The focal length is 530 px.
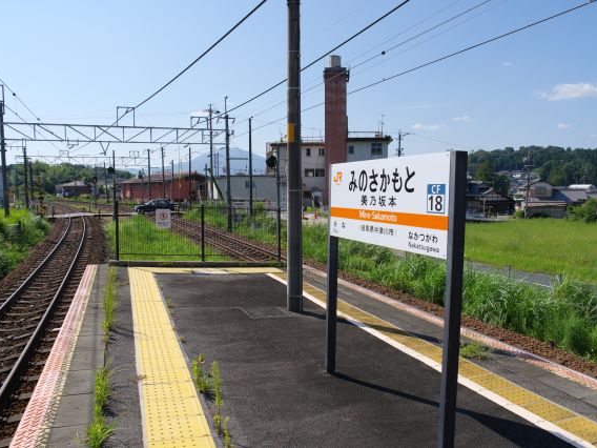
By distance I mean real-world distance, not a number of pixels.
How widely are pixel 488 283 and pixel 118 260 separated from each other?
1040 centimetres

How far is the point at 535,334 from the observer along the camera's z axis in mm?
9853

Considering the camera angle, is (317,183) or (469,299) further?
(317,183)

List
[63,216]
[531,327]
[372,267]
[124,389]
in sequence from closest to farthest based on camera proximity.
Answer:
[124,389] → [531,327] → [372,267] → [63,216]

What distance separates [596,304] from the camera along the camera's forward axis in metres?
10.8

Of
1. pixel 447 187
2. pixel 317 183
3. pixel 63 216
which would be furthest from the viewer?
pixel 317 183

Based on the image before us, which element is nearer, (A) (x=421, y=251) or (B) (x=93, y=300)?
(A) (x=421, y=251)

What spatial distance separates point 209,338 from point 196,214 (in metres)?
35.0

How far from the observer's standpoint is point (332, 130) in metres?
62.1

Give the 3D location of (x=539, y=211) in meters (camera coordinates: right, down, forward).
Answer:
(36.25, -1.82, 79.13)

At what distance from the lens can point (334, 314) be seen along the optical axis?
6.81 metres

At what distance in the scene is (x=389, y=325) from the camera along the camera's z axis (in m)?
9.23

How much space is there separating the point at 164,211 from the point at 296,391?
1141 centimetres

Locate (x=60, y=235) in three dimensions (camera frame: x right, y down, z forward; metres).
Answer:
(-14.30, 0.66, 31.57)

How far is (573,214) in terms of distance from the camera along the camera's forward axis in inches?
2613

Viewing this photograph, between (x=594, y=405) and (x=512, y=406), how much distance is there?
950 mm

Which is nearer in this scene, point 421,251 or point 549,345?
point 421,251

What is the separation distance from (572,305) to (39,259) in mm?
18488

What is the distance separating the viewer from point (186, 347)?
7.63m

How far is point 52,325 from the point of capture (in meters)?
9.73

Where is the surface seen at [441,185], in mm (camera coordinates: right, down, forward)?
(1209, -324, 4436)

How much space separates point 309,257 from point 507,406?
1415 cm

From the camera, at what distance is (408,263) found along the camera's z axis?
15.0m
